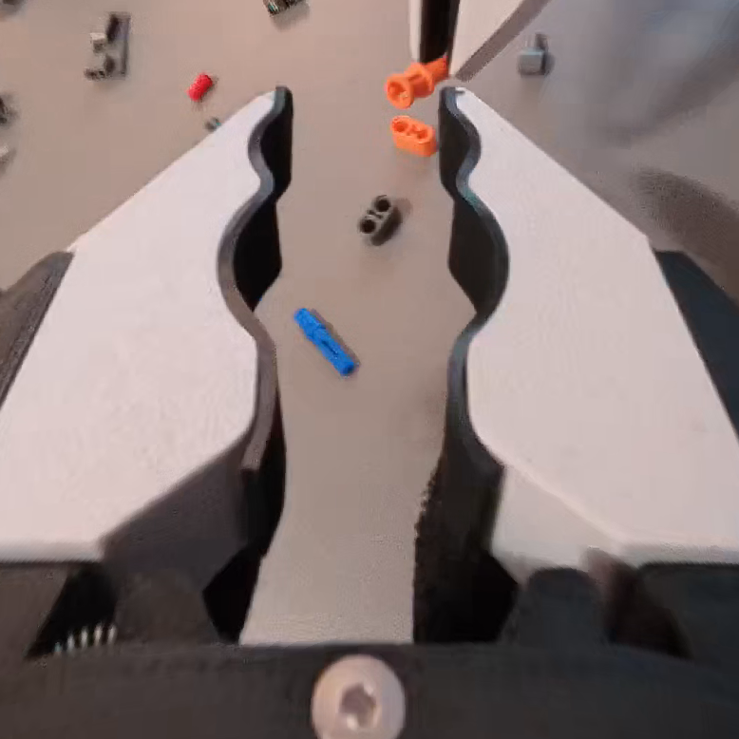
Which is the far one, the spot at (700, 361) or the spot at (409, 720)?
the spot at (700, 361)
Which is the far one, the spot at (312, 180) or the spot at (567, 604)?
the spot at (312, 180)
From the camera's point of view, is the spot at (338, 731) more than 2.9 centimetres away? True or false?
true
